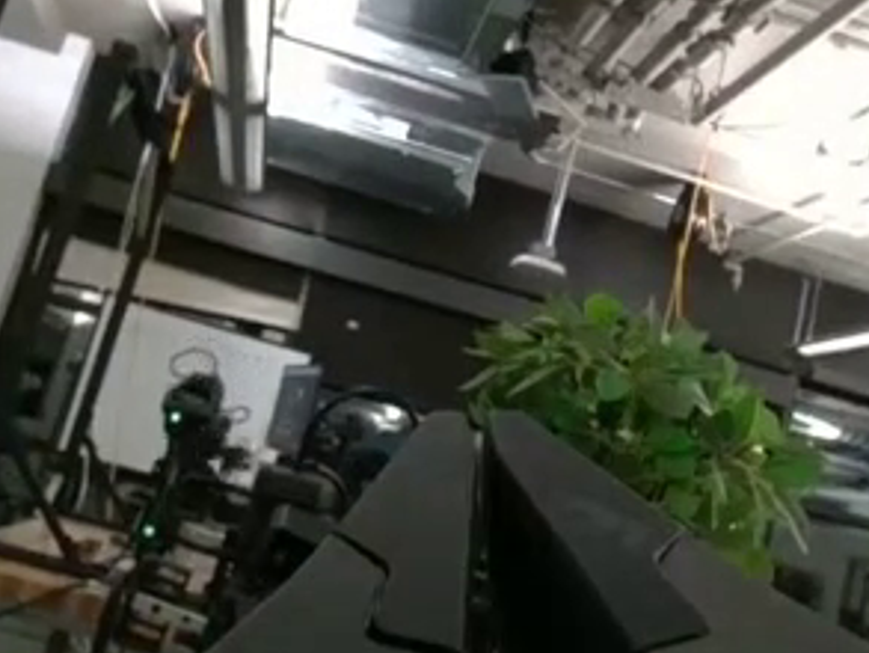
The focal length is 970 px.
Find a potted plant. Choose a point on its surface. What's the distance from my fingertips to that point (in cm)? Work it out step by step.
Where the fingertips would meet: at (499, 465), depth ~ 10.9 cm
Potted plant: at (609, 369), depth ~ 56.1 cm
Ahead = object depth - fingertip depth = 56.1 - 10.9 = 45.2 cm
Right of the fingertips ~ 10.8 cm
Down from the fingertips ~ 2.1 cm
Distance = sqrt(ahead**2 + right**2 + down**2) = sqrt(45.2**2 + 10.8**2 + 2.1**2) = 46.5 cm
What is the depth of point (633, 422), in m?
0.568
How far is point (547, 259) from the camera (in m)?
5.018
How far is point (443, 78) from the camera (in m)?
3.893
